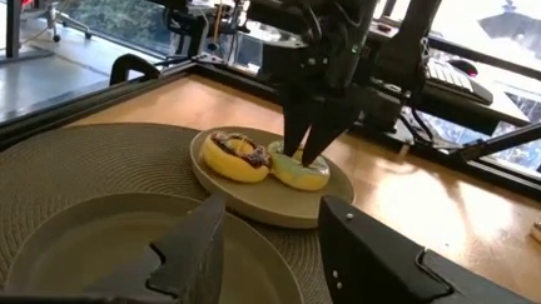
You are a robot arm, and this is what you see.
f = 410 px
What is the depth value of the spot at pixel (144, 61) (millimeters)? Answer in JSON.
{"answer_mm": 661}
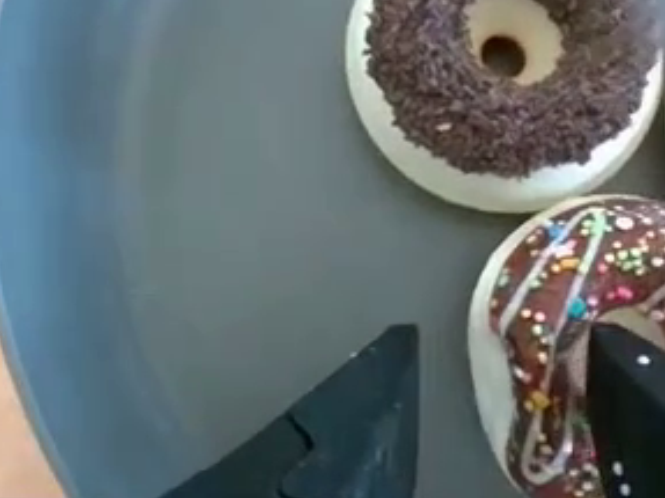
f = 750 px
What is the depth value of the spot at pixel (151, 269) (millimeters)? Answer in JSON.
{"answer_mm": 113}
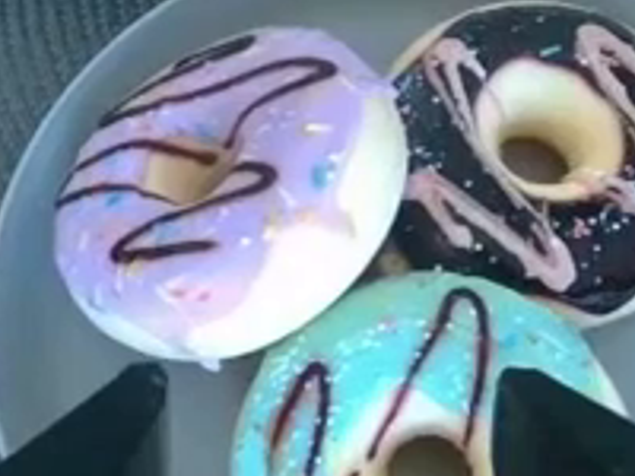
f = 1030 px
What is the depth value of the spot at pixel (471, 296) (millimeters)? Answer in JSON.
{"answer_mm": 211}
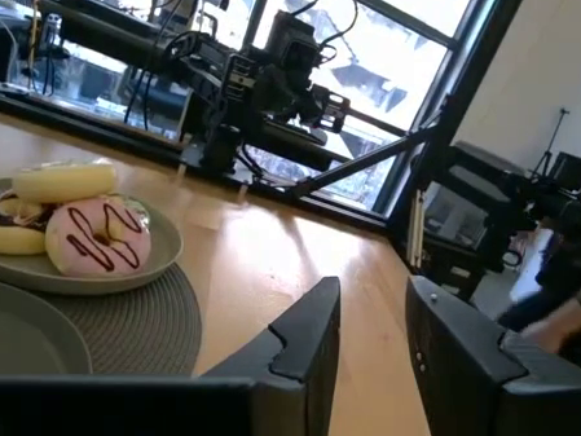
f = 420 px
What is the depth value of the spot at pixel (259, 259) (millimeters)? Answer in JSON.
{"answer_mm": 545}
